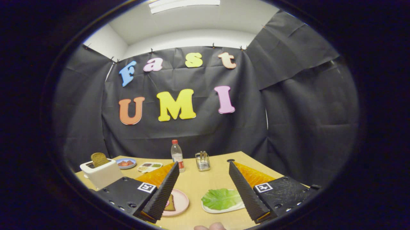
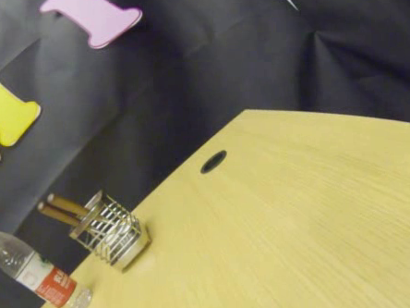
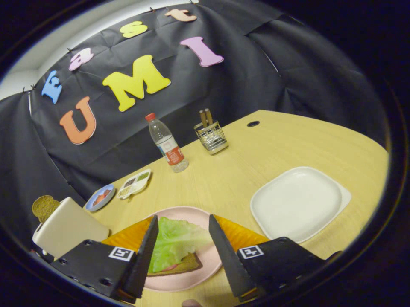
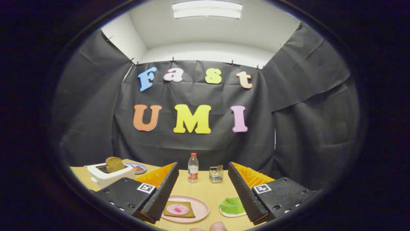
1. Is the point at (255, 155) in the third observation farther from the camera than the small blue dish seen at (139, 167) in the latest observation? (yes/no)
No
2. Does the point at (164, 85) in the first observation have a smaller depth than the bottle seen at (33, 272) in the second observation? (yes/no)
No
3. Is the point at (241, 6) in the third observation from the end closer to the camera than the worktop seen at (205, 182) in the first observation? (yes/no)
No
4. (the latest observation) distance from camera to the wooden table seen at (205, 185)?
47.1 centimetres
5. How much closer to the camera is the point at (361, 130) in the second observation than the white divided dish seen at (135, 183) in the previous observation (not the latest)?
19.1 centimetres
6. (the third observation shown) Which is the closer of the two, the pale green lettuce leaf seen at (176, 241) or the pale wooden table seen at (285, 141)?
The pale green lettuce leaf
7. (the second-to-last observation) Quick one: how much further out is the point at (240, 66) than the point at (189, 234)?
53.3 centimetres
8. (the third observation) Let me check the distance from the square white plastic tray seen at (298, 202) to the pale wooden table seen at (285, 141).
24.6 centimetres
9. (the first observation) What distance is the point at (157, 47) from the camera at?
95.4 centimetres
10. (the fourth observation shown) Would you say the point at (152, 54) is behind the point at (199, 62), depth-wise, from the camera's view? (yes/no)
Yes
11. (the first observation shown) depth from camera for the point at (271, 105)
87.9 centimetres
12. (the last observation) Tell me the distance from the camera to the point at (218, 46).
155.7 centimetres
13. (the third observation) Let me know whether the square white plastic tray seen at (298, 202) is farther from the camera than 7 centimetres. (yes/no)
Yes
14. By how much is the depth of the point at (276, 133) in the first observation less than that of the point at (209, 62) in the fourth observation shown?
37.3 centimetres
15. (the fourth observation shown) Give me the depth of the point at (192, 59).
120.7 centimetres
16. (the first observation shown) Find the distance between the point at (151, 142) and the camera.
84.1 centimetres
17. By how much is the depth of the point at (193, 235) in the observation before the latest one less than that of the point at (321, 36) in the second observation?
58.5 centimetres
